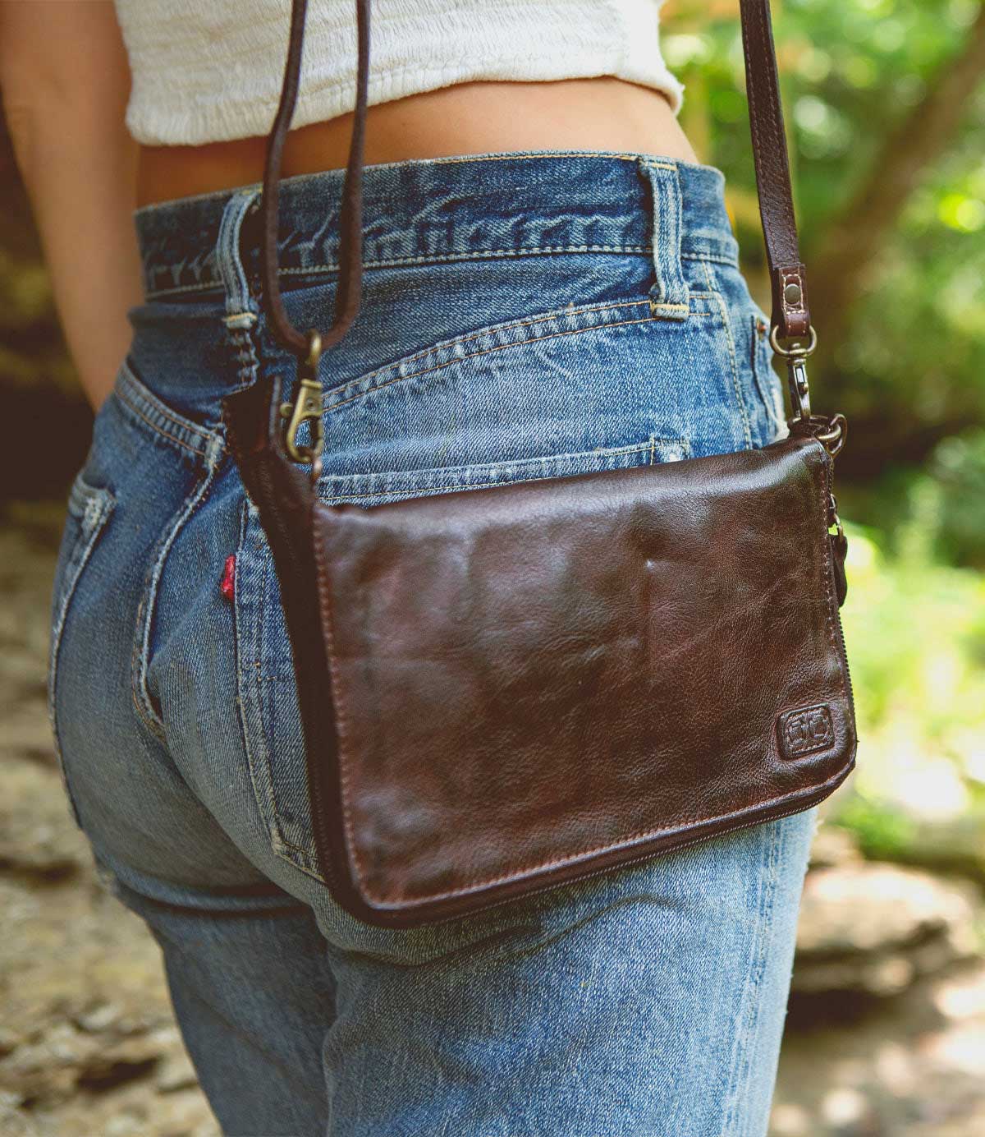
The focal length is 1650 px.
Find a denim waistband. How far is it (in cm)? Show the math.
Position in the image: (458, 214)
Edge pixels: (139, 237), (721, 195)
Size in pixels = sqrt((721 - 139)^2 + (237 - 195)^2) = 584 px
Actual size: about 24.1 cm
Depth = focal length * actual size / size in pixels = 1650 * 24.1 / 584 = 68.1 cm
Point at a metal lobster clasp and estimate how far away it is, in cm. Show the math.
Position in the image: (306, 411)
Edge pixels: (310, 331), (311, 479)
Size in pixels = sqrt((311 - 310)^2 + (479 - 331)^2) = 148 px
Actual size: about 5.5 cm
Depth = focal length * actual size / size in pixels = 1650 * 5.5 / 148 = 61.3 cm
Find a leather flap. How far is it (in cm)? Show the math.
Position in the image: (579, 671)
Edge pixels: (337, 761), (833, 575)
Size in pixels = sqrt((833 - 337)^2 + (761 - 575)^2) = 530 px
Actual size: about 20.7 cm
Depth = focal length * actual size / size in pixels = 1650 * 20.7 / 530 = 64.4 cm
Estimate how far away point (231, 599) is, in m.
0.649
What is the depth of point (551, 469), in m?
0.671
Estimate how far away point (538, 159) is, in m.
0.680
